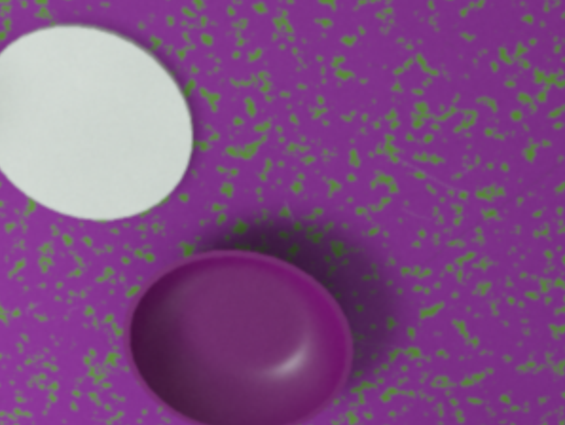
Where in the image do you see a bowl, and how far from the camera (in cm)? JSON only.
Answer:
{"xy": [237, 342], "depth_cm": 53.7}

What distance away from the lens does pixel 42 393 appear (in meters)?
0.567

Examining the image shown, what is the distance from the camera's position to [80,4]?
468 mm

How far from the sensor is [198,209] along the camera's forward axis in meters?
0.509

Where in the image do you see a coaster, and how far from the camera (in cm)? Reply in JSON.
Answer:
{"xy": [86, 120], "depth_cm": 48.8}

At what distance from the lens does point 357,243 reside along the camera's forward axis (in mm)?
510

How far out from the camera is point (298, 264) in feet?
1.699

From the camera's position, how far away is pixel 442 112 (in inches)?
18.71
